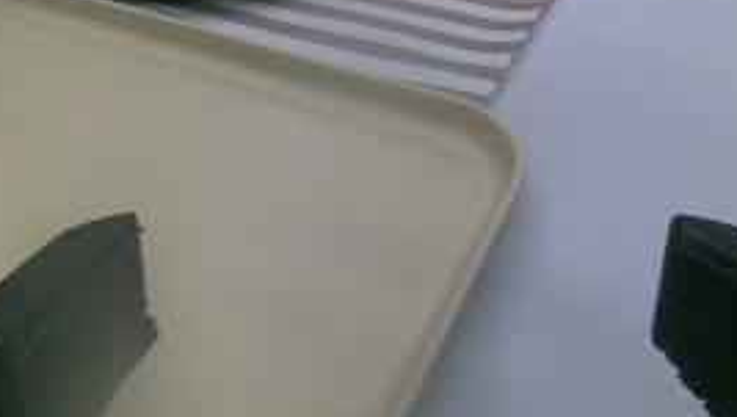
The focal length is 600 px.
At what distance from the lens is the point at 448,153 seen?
20.7 cm

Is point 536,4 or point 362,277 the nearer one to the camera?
point 362,277

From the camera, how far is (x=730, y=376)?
0.082 m

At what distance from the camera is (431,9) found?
28.5 cm

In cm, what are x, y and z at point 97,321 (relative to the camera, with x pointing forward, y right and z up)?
(7.1, -3.2, -1.4)

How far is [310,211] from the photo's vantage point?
0.626 ft

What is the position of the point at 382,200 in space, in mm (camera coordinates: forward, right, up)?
(194, 4, 3)

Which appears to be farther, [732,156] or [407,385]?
[732,156]

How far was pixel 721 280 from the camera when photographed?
0.265ft

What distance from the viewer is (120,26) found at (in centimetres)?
26.1

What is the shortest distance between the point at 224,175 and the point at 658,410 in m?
0.144

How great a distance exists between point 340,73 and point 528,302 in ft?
0.360

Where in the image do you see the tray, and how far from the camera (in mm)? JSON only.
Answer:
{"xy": [476, 147], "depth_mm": 206}

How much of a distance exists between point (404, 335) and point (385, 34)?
0.511 ft

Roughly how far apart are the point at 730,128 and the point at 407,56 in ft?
0.416

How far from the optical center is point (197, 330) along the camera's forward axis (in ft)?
0.530

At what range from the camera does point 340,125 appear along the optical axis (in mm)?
218

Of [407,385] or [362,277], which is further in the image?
[362,277]
